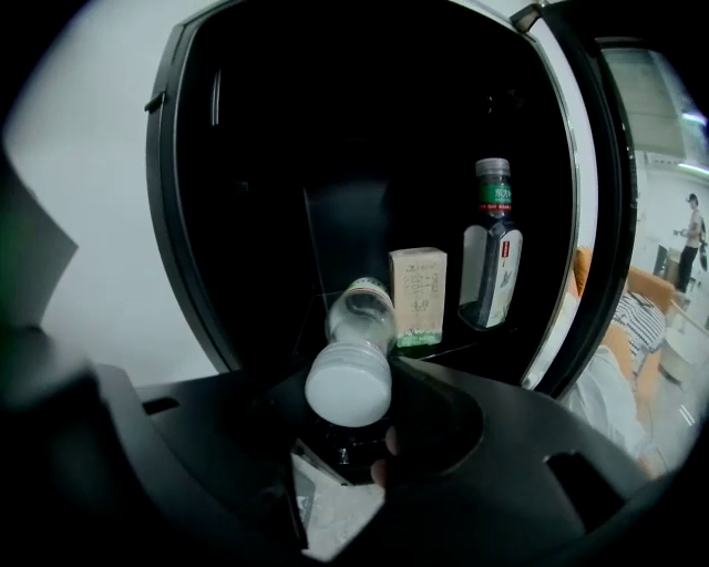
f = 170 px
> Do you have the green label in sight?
Yes.
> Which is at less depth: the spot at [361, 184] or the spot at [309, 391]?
spot at [309, 391]
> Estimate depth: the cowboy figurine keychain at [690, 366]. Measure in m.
No cowboy figurine keychain in view.
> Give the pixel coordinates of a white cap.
[352, 377]
